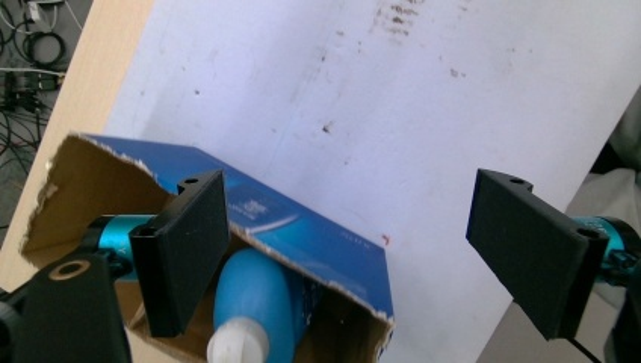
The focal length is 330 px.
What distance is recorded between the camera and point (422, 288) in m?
0.354

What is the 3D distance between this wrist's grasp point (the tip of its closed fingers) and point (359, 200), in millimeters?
246

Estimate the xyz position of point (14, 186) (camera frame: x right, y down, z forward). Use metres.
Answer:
(-1.234, 0.021, 1.313)

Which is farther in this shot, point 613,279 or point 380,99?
point 380,99

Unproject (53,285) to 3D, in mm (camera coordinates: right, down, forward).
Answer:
(-48, 18, 58)

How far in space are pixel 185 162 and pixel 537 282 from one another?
266 mm

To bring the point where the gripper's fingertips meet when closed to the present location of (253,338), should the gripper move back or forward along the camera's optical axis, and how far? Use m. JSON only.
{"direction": "forward", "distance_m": 0.064}

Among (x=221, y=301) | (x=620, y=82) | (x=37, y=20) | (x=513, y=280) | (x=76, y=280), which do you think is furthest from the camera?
(x=37, y=20)

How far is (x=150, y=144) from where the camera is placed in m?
0.282

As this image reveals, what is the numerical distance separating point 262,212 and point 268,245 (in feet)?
0.212

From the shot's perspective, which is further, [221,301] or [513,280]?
[221,301]

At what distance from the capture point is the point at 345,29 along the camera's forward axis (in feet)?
1.141

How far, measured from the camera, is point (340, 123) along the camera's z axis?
1.163 ft

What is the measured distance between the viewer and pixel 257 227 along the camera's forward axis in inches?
8.86

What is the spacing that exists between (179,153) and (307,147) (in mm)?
131

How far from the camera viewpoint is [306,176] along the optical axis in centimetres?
36.3

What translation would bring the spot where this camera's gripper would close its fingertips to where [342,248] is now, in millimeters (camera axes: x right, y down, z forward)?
(9, 49, 164)

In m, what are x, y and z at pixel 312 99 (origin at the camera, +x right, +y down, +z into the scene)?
(-0.009, -0.090, 0.357)

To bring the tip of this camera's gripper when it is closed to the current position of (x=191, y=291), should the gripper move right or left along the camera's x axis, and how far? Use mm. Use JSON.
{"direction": "left", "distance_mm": 41}

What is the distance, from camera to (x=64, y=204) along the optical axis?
0.245 m

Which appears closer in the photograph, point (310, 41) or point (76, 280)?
point (76, 280)

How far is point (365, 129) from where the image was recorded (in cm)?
35.2

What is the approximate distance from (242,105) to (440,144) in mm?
219

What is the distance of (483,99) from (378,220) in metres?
0.164

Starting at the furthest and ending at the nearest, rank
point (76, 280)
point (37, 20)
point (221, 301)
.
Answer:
point (37, 20) > point (221, 301) > point (76, 280)

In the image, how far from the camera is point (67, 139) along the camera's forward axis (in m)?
0.221

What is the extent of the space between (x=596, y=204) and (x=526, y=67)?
0.259 m
